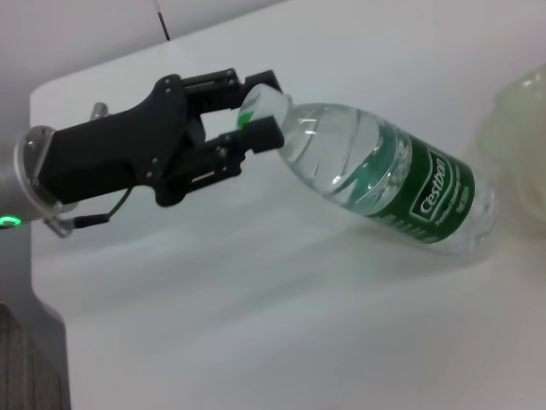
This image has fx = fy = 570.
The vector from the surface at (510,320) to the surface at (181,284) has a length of 0.225 m.
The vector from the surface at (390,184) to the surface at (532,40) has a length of 0.368 m.
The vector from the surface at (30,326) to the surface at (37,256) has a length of 0.595 m.
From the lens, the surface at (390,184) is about 0.320 m away.
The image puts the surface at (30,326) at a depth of 1.010 m.
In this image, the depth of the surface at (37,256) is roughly 0.486 m.
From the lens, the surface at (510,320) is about 0.348 m away.
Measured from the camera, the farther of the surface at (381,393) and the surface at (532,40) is the surface at (532,40).
